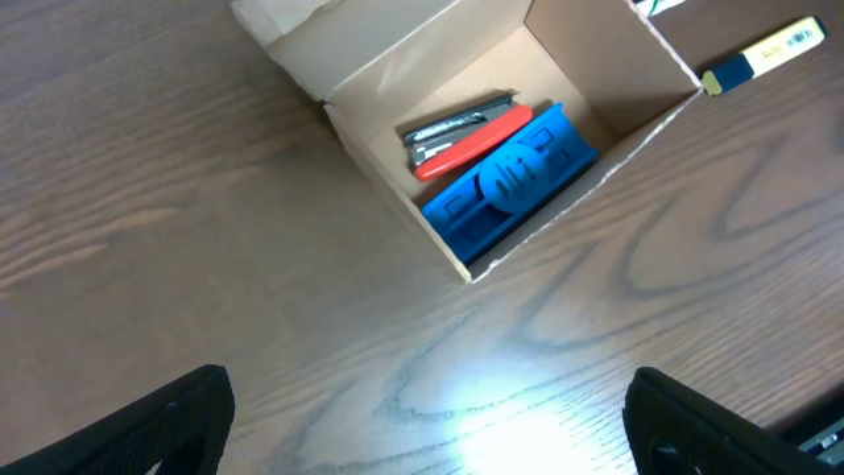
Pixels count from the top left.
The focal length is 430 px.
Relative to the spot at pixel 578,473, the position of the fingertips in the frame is higher.
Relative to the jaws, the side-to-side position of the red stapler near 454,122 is 2.3 cm right.
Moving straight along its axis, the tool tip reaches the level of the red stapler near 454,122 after 27.4 cm.
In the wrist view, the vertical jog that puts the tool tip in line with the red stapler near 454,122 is 0.6 cm up.
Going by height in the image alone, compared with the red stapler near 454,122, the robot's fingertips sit lower.
